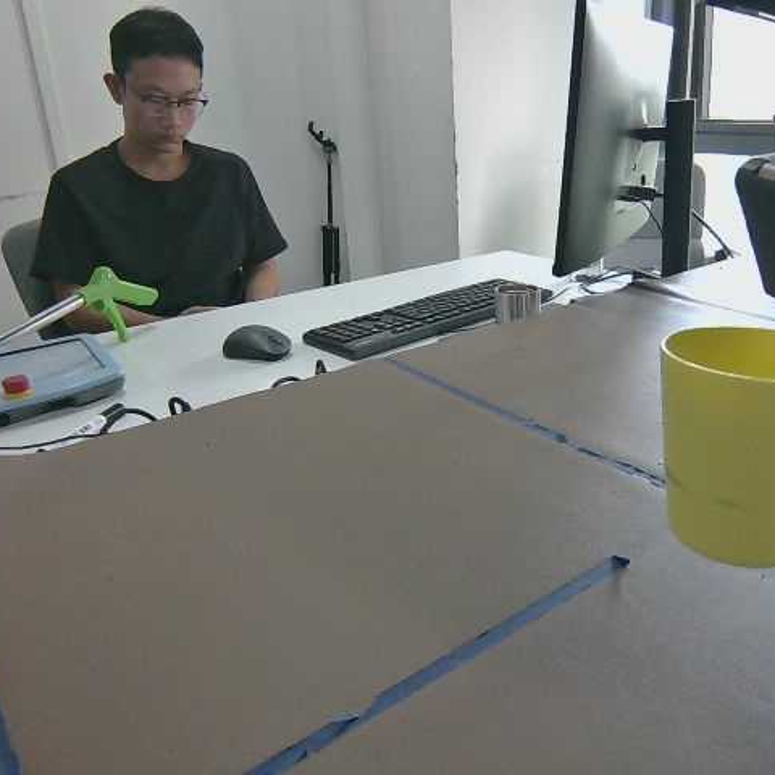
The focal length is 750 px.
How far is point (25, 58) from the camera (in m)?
2.096
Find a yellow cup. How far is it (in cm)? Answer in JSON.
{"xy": [756, 436], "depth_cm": 30.1}
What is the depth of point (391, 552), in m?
0.453
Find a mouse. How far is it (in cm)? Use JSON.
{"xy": [251, 343], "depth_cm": 109.4}
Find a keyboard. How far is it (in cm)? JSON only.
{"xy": [433, 315], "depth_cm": 120.4}
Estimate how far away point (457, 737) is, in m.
0.323
